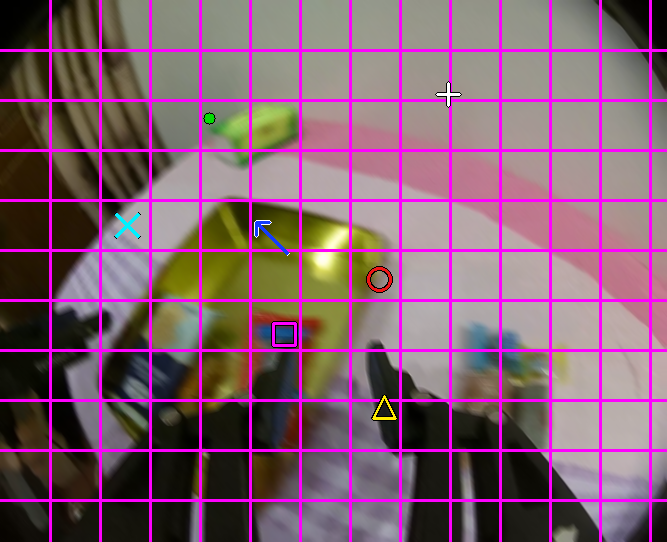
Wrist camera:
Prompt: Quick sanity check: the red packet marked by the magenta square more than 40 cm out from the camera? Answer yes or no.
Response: no

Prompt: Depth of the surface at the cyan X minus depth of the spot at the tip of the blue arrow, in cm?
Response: 6.0 cm

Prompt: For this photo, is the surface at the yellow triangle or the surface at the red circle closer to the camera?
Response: the surface at the yellow triangle

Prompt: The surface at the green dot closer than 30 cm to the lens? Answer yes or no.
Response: no

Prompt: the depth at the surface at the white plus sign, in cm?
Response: 28.2 cm

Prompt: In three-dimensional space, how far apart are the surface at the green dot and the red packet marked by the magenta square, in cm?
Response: 68.6 cm

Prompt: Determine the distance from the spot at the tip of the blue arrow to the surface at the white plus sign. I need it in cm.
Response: 34.6 cm

